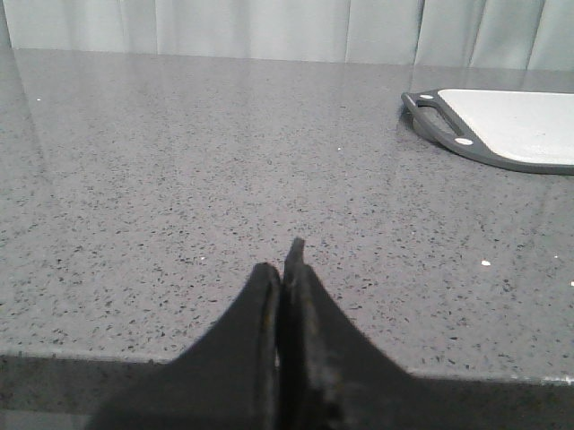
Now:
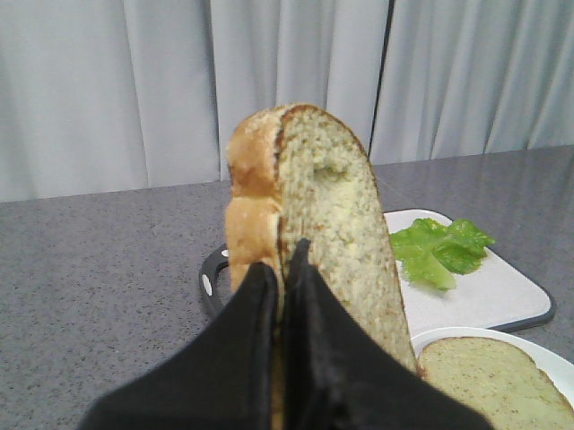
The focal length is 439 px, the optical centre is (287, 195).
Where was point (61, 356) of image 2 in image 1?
[279, 128]
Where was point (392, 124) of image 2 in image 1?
out of view
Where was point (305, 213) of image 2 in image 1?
out of view
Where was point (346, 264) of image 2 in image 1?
out of view
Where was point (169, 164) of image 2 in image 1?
[369, 39]
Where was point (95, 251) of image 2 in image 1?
[301, 86]
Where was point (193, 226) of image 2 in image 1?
[388, 84]
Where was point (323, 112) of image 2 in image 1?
out of view
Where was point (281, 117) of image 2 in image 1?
out of view
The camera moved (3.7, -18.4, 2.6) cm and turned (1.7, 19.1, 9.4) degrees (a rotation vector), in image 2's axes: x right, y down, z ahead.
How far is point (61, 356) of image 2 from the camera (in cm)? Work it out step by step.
Same point in image 1: (279, 128)
Lens distortion: small
Corrected for the turn = (279, 128) rotated by (-1.7, -19.1, -9.4) degrees = (116, 152)
Disparity in y = 152 - 356 = -204 px
Pixels from centre = 152 - 195 = -43 px
Depth = (focal length * move down - pixels from centre * move ahead) / disparity = (439 * (-18.4) - (-43) * 2.6) / (-204) = (-8077.6 - (-111.8)) / (-204) = -7965.8 / (-204) = 39.0 cm
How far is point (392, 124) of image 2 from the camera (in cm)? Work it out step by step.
Same point in image 1: out of view, so can't triangulate
Depth ~ 81.6 cm
